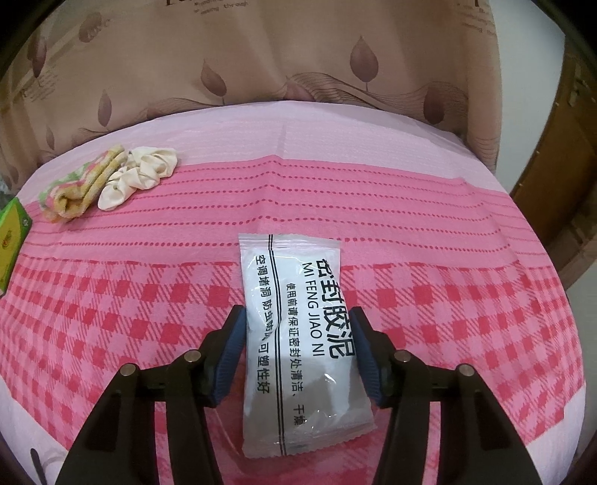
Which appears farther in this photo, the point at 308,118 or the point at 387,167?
the point at 308,118

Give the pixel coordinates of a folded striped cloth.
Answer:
(78, 186)

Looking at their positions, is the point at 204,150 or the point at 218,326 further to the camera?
the point at 204,150

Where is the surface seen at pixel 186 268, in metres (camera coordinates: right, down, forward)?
(-0.073, 0.011, 0.140)

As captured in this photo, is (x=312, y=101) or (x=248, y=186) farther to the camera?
(x=312, y=101)

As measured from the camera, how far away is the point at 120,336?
0.339 feet

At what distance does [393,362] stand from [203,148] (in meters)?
0.277

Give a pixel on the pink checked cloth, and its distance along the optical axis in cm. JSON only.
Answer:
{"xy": [447, 299], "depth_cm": 13.1}

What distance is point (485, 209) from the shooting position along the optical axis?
0.201 m

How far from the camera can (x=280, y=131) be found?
26.6cm

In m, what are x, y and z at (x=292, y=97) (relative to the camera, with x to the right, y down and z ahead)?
(-0.008, -0.266, 0.339)

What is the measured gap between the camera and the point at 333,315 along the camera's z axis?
10.2cm

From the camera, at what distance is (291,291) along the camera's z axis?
0.363 feet

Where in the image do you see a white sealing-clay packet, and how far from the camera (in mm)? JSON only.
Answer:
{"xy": [298, 328], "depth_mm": 98}

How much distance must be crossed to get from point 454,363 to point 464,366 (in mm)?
60

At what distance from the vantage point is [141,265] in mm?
139

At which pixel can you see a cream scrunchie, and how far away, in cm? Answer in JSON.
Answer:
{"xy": [141, 175], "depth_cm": 18.4}

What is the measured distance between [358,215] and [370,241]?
2.6 centimetres

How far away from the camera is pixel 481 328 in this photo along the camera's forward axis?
0.374 ft

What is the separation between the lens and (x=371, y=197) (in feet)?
0.629

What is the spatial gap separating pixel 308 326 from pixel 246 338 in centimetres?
2.9
